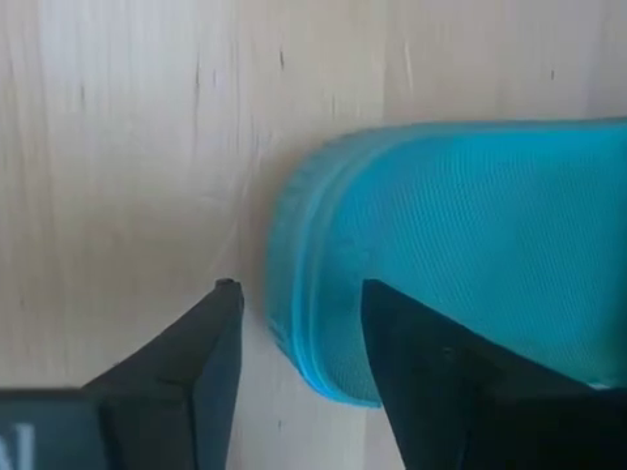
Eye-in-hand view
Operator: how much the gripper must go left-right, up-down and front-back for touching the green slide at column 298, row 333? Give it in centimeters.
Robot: Left 0.2 centimeters, down 0.8 centimeters, back 0.1 centimeters.
